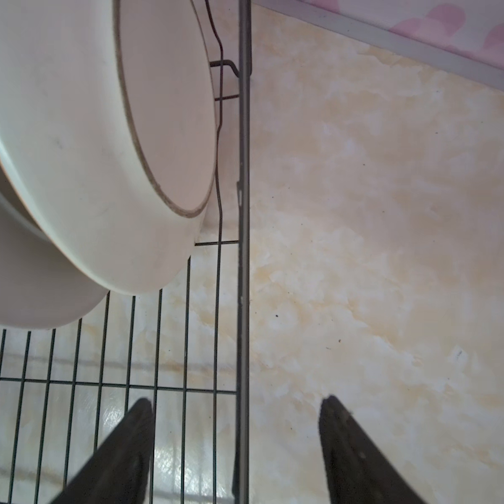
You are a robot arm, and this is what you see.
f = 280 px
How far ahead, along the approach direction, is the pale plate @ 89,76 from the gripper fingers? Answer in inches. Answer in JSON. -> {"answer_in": 2.2}
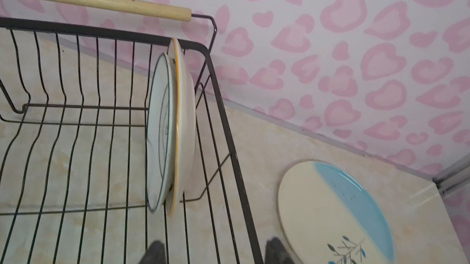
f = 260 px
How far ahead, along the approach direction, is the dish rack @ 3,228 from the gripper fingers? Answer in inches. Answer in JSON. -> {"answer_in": 6.7}
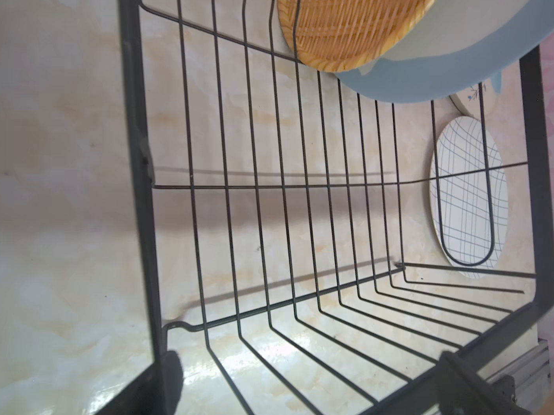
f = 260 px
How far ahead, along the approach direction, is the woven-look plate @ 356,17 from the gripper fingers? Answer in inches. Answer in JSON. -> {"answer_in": 8.7}
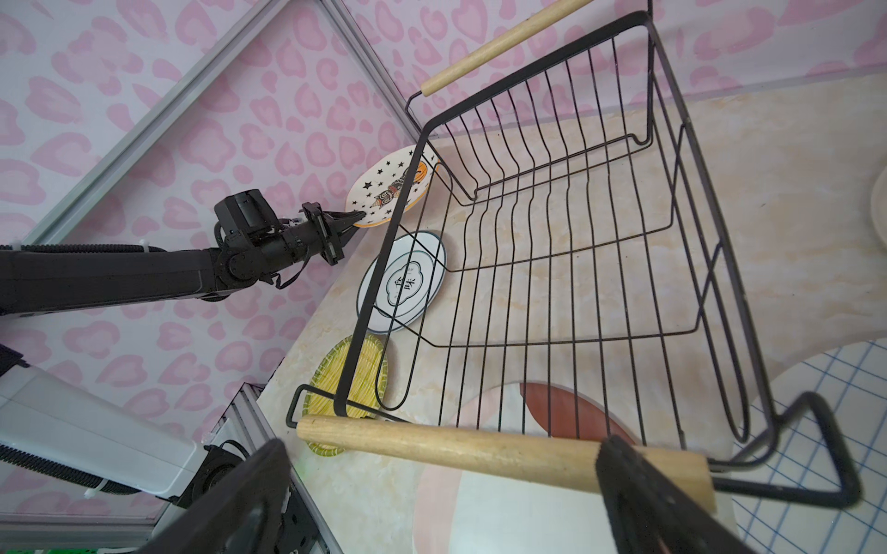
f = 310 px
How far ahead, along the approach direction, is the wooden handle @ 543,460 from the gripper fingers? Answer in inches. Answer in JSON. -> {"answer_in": 1.1}
